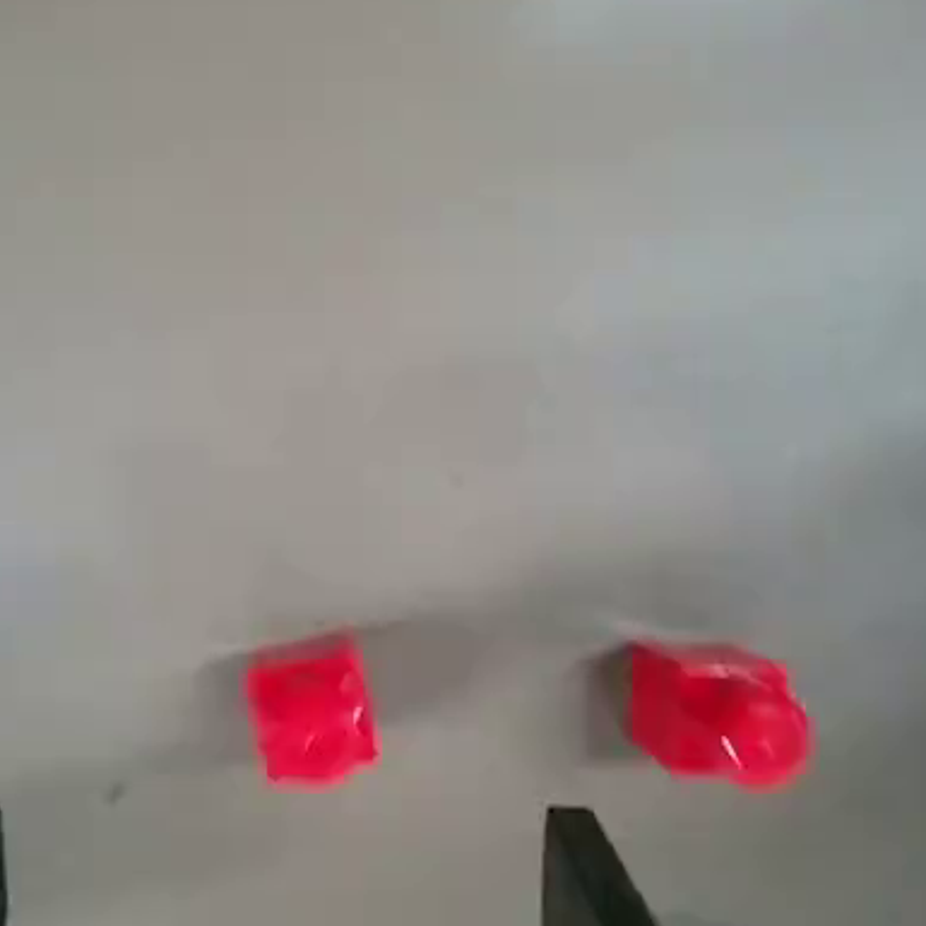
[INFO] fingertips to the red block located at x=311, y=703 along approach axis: 11 cm
